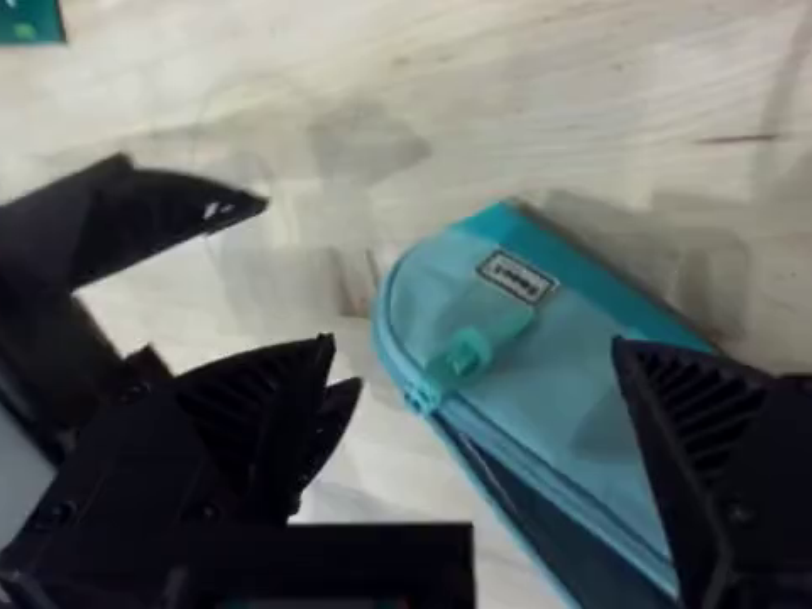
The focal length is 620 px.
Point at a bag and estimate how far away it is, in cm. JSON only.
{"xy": [501, 313], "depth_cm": 25.1}
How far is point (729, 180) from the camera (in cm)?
24.9
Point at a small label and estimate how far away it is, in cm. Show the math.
Location: (523, 281)
Opposite edges: (485, 260), (547, 295)
Span in pixels = √((547 − 485)² + (295 − 260)²) = 71 px
Actual span ≈ 3.2 cm
Distance from the camera = focal length × actual span ÷ span in pixels = 620 × 3.2 ÷ 71 = 27.9 cm
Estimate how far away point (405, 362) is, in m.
0.24
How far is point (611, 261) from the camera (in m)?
0.29
